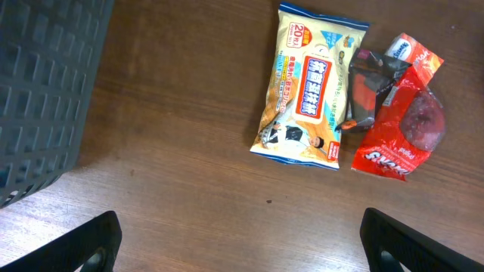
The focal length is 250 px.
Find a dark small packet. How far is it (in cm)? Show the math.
Position in the image: (376, 70)
Opposite edges: (358, 131), (383, 55)
Apparent span = √((383 - 358)² + (131 - 55)²) = 80 px
Actual span ≈ 12.0 cm
Distance = focal length × actual span / apparent span = 250 × 12.0 / 80 = 37.5 cm
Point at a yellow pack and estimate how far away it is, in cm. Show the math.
Position in the image: (298, 139)
Opposite edges: (292, 163), (324, 15)
Apparent span = √((324 - 292)² + (163 - 15)²) = 151 px
Actual span ≈ 22.2 cm
Distance = focal length × actual span / apparent span = 250 × 22.2 / 151 = 36.8 cm
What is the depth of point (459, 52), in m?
0.390
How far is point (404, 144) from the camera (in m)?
0.341
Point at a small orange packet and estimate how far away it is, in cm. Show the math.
Position in the image: (407, 50)
Opposite edges: (393, 42), (434, 72)
Apparent span = √((434 - 393)² + (72 - 42)²) = 51 px
Actual span ≈ 7.7 cm
Distance = focal length × actual span / apparent span = 250 × 7.7 / 51 = 37.7 cm
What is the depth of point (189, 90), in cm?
37.9
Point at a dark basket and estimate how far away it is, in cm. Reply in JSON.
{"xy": [53, 29], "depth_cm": 25.0}
